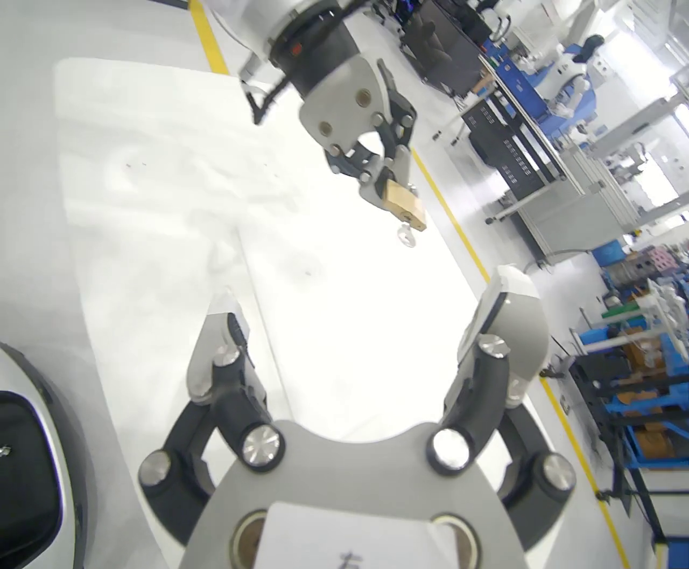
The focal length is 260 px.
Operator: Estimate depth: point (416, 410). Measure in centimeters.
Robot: 36.0
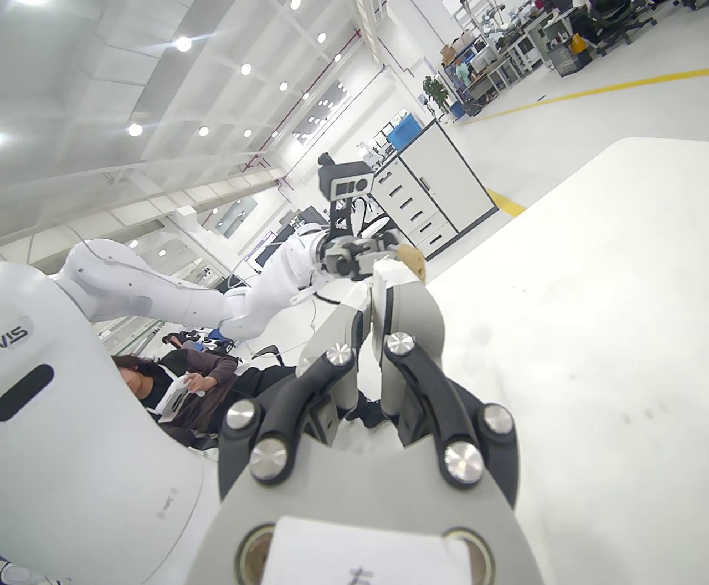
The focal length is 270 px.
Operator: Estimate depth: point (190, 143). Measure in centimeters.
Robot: 449.4
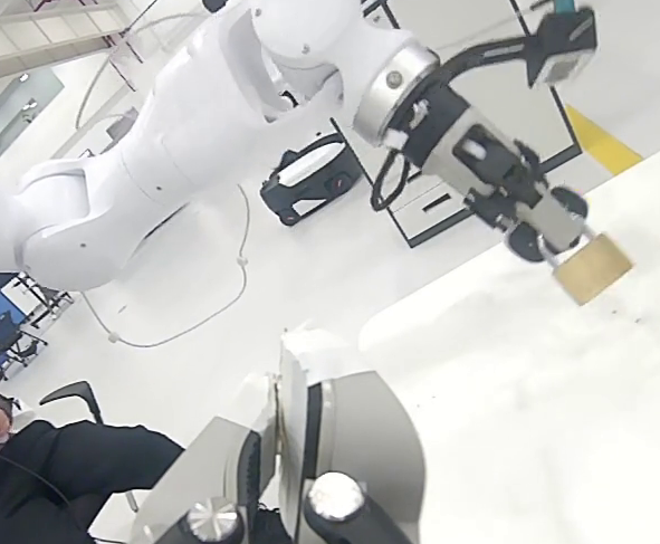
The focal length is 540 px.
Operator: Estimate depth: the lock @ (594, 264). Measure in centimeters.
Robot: 46.5
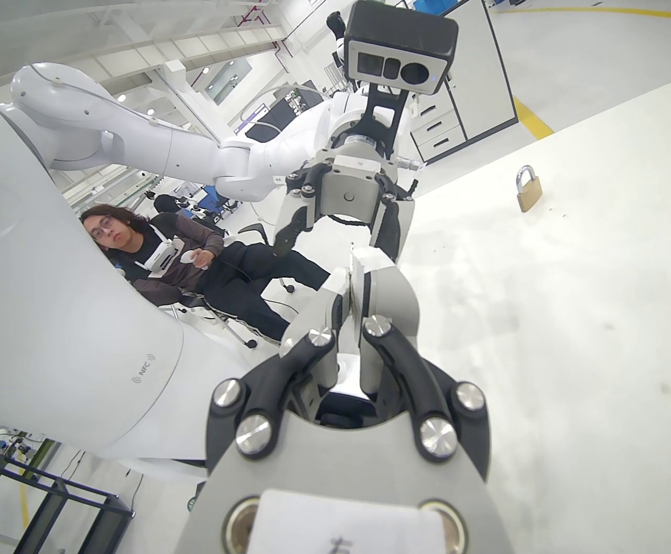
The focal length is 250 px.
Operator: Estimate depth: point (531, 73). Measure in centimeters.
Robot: 226.2
